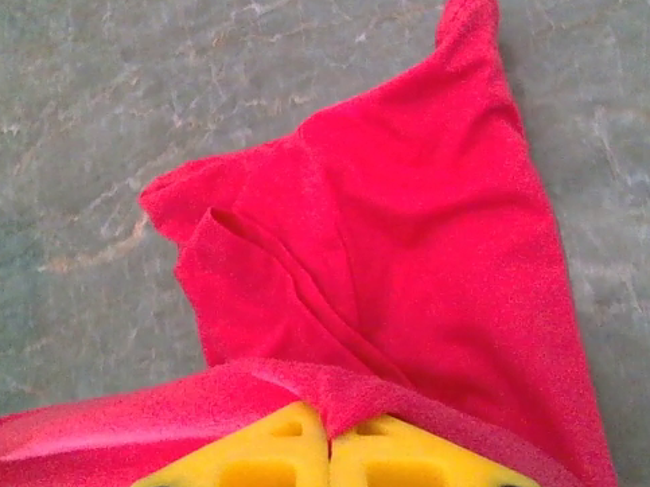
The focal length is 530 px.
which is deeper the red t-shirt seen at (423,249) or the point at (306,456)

The red t-shirt seen at (423,249).

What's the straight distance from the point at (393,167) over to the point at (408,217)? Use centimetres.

2.4 centimetres.

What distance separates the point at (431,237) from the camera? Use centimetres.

21.5 centimetres.

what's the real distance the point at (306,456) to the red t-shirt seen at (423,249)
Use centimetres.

15.3 centimetres.

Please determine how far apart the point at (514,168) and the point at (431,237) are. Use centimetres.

4.2 centimetres.

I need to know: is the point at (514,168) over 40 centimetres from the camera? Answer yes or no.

No.

